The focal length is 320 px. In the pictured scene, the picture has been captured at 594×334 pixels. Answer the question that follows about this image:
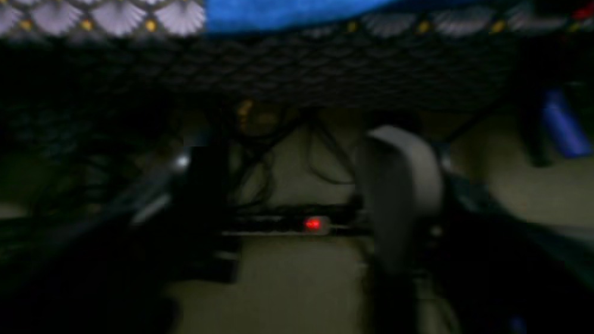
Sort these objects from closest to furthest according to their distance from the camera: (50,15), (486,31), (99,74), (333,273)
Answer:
1. (486,31)
2. (50,15)
3. (99,74)
4. (333,273)

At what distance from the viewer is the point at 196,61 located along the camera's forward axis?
219 mm

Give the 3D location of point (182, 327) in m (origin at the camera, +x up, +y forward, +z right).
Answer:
(-0.449, 0.900, -0.319)

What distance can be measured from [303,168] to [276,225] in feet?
0.57

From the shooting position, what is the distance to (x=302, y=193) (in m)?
0.90

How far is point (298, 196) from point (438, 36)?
73.9 centimetres

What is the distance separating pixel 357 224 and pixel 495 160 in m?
0.37

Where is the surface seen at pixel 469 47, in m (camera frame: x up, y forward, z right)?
(0.071, 0.191, 0.103)

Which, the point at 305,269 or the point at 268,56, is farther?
the point at 305,269

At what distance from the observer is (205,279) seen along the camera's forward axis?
2.907 feet

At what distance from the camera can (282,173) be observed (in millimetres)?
909

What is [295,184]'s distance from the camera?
35.56 inches

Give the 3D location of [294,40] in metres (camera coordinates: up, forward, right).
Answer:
(0.075, 0.192, -0.002)

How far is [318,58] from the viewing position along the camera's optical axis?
0.21m

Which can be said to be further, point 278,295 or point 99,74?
point 278,295

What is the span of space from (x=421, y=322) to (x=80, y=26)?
922mm

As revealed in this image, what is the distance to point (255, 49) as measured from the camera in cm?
20.2

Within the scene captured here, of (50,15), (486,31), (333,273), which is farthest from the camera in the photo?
(333,273)

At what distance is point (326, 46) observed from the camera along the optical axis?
19.6 centimetres

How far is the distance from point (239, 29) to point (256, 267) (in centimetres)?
80.2

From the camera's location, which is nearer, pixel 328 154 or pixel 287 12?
pixel 287 12

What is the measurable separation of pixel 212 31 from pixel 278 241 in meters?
0.77

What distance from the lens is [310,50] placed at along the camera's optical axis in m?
0.20
